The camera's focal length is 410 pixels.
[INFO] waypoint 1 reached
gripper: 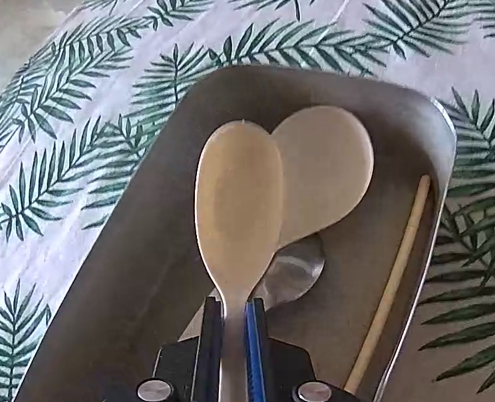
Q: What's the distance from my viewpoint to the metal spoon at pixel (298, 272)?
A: Estimated at 178 millimetres.
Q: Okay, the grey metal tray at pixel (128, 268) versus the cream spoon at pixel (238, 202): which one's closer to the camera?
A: It looks like the cream spoon is nearer.
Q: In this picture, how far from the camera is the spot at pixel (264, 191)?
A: 145 millimetres.
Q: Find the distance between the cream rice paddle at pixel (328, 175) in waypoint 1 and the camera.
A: Its depth is about 187 millimetres.
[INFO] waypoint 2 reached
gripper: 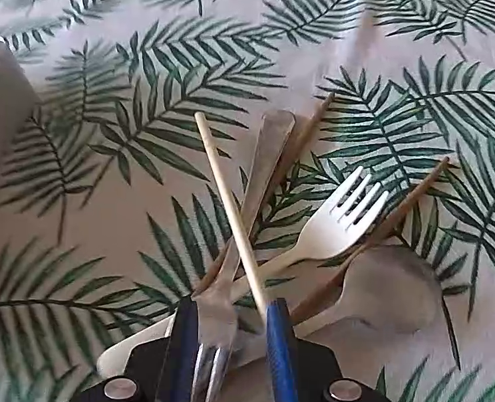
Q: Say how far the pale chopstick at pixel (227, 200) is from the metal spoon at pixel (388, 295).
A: About 87 millimetres, straight-line.
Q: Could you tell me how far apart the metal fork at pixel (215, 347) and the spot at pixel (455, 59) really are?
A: 250 millimetres
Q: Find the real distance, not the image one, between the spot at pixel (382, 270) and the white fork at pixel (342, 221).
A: Just about 30 millimetres.
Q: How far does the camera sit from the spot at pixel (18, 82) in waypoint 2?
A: Estimated at 244 millimetres.
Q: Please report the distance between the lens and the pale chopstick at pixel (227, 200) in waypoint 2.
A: Depth: 195 millimetres.
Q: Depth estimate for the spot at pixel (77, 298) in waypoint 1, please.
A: 152 millimetres, roughly.
